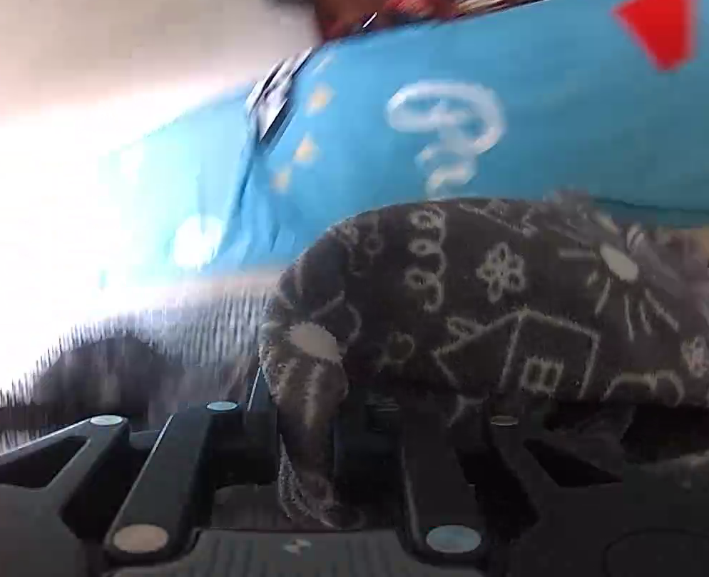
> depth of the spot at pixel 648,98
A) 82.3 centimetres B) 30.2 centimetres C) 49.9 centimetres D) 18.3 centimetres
B)
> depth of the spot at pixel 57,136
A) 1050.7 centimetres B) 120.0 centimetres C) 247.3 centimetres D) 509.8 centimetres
B)
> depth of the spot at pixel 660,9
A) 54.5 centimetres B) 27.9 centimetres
B)
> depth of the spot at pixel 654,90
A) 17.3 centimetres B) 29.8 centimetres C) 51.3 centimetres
B)
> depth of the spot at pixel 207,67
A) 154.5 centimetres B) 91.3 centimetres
A)
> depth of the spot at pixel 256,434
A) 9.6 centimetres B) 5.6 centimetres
A)
